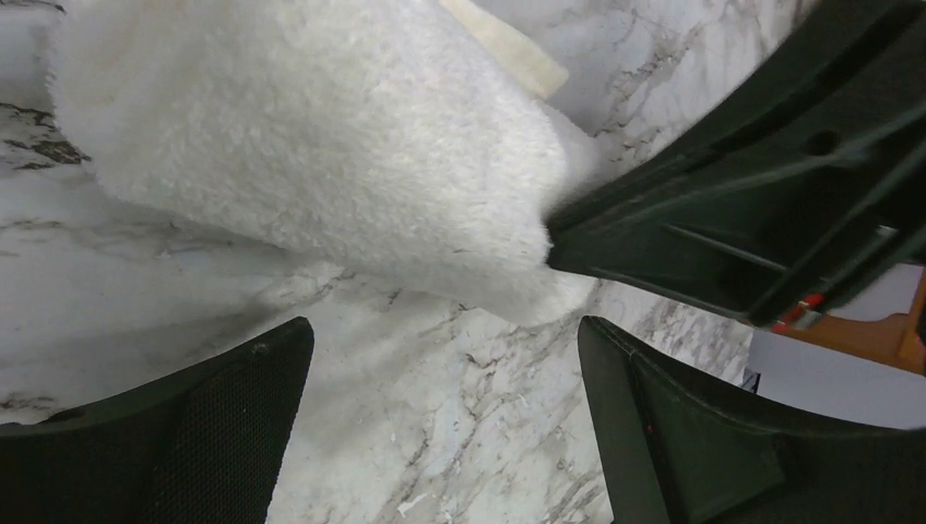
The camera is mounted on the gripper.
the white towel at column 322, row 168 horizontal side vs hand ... left
